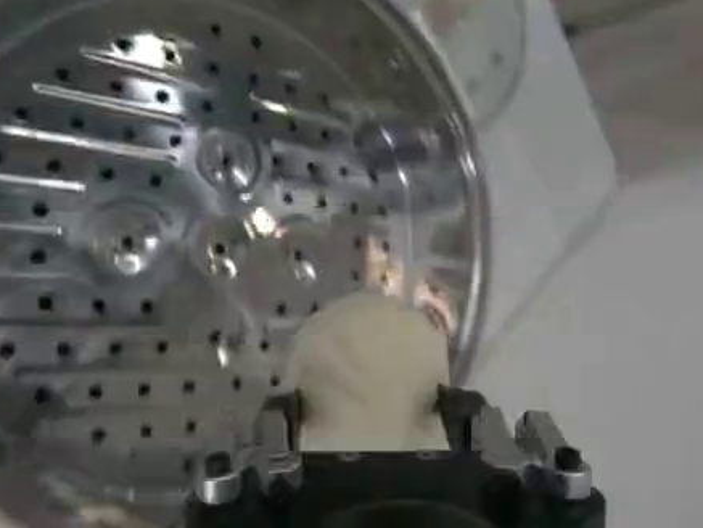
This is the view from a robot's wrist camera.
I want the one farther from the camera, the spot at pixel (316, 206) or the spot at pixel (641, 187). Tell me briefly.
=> The spot at pixel (641, 187) is further.
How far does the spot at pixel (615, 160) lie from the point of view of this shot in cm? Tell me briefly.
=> I'd estimate 84.2 cm.
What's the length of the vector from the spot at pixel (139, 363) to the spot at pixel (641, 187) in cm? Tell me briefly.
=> That's roughly 71.8 cm.
